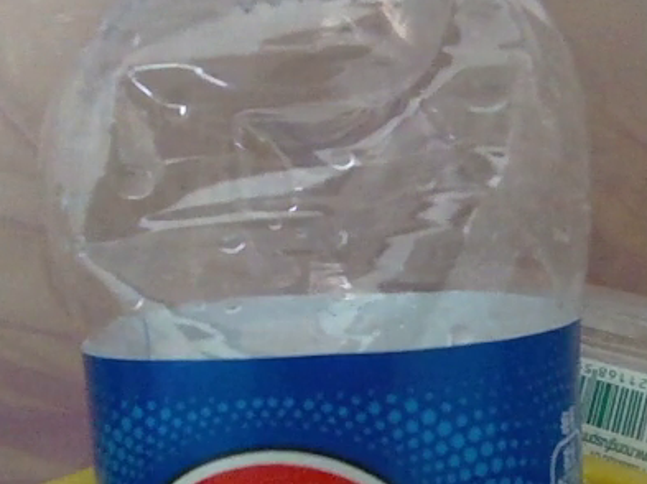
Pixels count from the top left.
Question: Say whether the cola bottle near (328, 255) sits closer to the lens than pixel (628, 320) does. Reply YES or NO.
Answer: YES

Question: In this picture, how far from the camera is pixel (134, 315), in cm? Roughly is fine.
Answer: I'd estimate 6 cm.

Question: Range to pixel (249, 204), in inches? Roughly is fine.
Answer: Close to 3 in.

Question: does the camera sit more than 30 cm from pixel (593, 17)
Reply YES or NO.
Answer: NO

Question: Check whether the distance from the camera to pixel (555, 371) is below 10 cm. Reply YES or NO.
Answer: YES

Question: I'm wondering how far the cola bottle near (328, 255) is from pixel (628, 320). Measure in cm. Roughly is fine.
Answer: That's roughly 16 cm.

